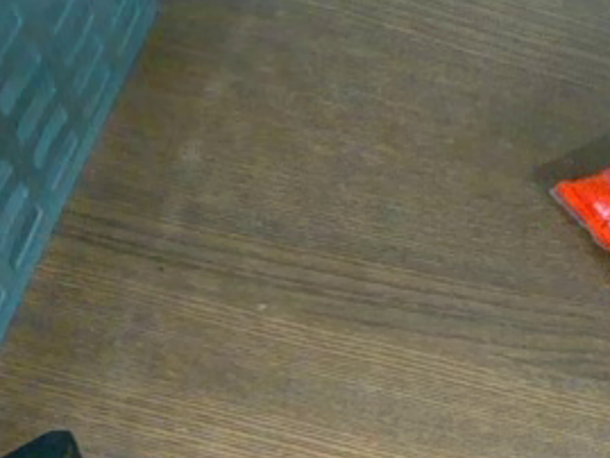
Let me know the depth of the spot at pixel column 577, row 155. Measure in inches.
15.6in.
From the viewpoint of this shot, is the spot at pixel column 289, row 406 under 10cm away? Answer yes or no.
No.
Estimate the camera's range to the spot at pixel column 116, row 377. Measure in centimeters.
36.6cm.
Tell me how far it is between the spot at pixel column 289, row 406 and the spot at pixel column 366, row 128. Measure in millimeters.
154mm.
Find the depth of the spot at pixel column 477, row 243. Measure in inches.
14.9in.
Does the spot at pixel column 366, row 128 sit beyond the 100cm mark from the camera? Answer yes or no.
No.
